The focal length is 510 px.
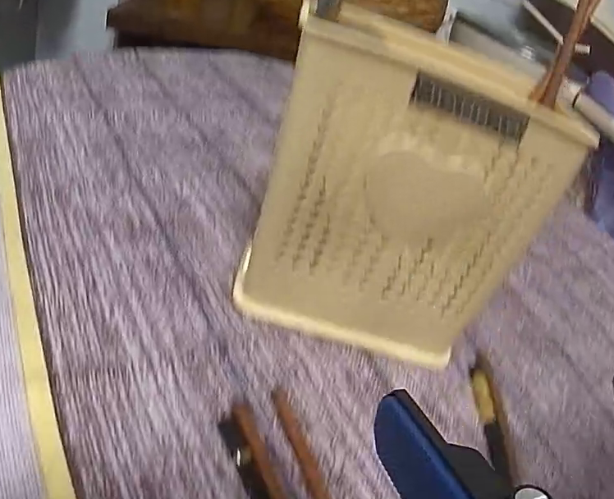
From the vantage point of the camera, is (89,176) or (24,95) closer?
(89,176)

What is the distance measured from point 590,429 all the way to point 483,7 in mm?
1125

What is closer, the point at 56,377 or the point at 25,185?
the point at 56,377

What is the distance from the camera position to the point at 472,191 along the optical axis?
0.215m

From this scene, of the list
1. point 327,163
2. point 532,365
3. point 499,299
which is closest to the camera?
point 327,163

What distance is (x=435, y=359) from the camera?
0.929 feet

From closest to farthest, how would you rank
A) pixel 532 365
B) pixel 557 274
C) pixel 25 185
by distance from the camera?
pixel 25 185 < pixel 532 365 < pixel 557 274

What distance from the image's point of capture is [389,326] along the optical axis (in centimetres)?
27.0

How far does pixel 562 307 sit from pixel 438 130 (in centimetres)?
26.7

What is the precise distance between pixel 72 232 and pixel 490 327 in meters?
0.280

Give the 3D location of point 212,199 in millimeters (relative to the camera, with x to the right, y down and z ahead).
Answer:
(-65, -34, 342)

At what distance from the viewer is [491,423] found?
0.850ft

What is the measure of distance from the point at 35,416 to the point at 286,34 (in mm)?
774

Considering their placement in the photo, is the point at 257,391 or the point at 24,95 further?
the point at 24,95

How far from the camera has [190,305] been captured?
0.851ft

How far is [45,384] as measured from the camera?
0.193 m

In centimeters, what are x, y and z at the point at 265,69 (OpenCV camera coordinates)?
(-4.5, -22.6, 60.7)

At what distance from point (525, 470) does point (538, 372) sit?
8.5 cm

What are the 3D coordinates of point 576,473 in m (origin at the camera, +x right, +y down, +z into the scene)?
(0.172, 0.128, 0.252)

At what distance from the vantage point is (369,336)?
27.5 centimetres

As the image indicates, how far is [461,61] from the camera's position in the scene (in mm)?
246

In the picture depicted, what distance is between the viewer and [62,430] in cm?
17.9

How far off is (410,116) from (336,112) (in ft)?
0.098
